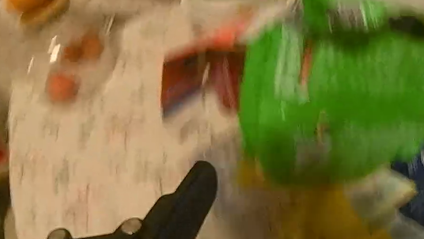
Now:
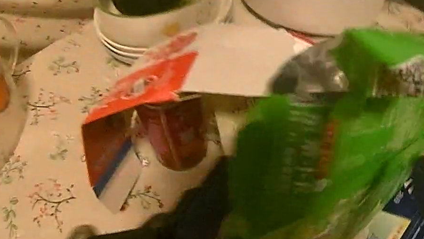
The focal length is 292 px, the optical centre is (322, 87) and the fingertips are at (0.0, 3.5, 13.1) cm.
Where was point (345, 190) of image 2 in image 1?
[324, 109]
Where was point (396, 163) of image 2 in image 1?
[387, 115]
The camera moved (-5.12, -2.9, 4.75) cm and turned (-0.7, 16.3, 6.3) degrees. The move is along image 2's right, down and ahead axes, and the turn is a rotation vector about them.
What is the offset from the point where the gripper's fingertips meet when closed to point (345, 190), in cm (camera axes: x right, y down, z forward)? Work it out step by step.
In image 1: (324, 109)
Lens distortion: small
With the camera's turn undone = (324, 109) rotated by (0.7, -16.3, -6.3) degrees = (241, 111)
Shift in x = 241 - 345 = -104 px
Pixels from centre = 241 - 322 = -81 px
Depth = (focal length · move right - pixels from centre · move ahead) / shift = (292 · (-5.12) - (-81) · 4.75) / (-104) = (-1495.04 - (-384.75)) / (-104) = -1110.29 / (-104) = 10.7 cm
Right of the camera ≈ 0.9 cm
Down from the camera ≈ 4.0 cm
From the fingertips = (right, down, depth) - fingertips = (0.9, 4.0, 10.7) - (0.0, 3.5, 13.1) = (0.9, 0.5, -2.4) cm
Is that point where the fingertips would close? yes
